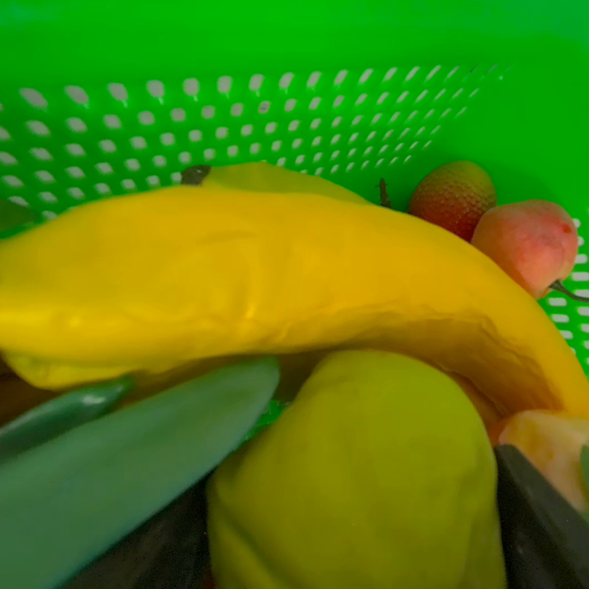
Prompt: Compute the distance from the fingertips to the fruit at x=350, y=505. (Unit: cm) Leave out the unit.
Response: 3.0

